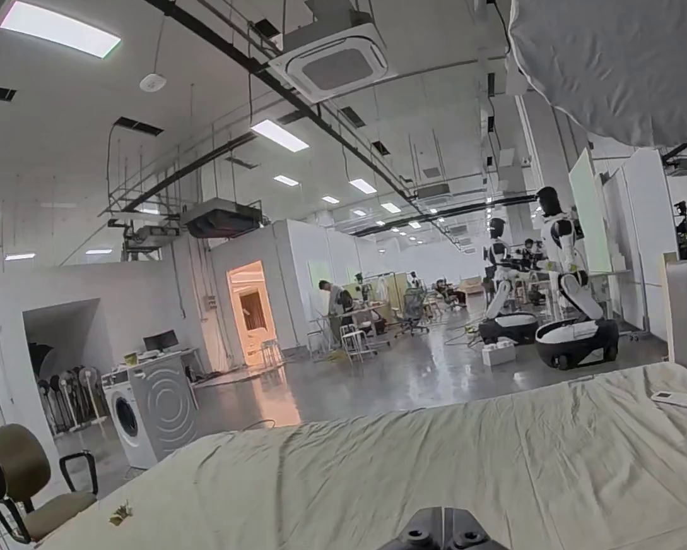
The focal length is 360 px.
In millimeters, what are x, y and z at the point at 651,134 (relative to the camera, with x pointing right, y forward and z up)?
(993, 884, 573)

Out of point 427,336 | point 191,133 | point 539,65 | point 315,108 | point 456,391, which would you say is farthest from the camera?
point 191,133

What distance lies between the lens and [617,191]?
3007mm

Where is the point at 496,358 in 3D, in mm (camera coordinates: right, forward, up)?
(1505, 3236, -808)

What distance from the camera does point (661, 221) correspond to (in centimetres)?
200.3

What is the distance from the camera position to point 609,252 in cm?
299.2

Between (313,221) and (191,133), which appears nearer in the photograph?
(191,133)

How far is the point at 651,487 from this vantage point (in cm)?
35.2

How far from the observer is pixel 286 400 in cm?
423.0

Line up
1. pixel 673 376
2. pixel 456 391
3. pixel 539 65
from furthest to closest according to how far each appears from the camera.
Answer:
pixel 456 391
pixel 539 65
pixel 673 376

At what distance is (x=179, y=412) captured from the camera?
8.918 feet

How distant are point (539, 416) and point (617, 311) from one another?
3.981m

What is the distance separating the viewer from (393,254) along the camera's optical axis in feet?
25.744

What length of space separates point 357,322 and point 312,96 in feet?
13.531

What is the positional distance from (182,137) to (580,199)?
284.78 inches

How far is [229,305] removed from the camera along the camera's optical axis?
8117 millimetres

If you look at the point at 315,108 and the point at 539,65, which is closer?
the point at 539,65

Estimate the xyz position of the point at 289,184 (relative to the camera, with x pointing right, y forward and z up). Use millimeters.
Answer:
(-1330, 8467, 2133)

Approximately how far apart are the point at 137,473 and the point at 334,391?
232.1cm

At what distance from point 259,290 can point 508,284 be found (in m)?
5.762

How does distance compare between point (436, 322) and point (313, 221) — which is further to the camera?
point (313, 221)

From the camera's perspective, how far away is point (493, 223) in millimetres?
4058

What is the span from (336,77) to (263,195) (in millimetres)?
5029
